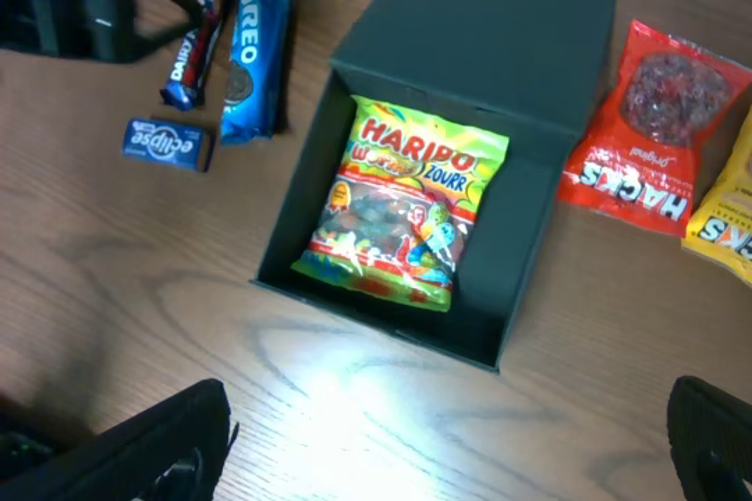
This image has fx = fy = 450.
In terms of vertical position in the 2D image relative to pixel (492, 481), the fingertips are further up.
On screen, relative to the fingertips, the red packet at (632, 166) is higher.
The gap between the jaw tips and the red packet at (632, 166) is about 33.7 centimeters.
